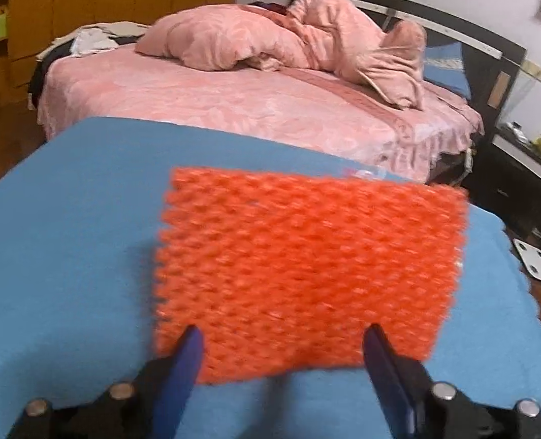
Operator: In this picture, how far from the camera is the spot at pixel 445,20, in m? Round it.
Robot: 1.56 metres from the camera.
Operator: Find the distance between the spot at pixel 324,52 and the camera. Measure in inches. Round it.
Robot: Approximately 41 inches.
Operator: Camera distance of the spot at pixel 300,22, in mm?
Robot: Its depth is about 1137 millimetres.
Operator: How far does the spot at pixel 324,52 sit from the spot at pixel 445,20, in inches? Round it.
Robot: Somewhere around 52 inches.
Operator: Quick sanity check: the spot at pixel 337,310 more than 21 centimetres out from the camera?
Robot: No
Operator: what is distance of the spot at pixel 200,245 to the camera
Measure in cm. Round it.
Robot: Maybe 12 centimetres.
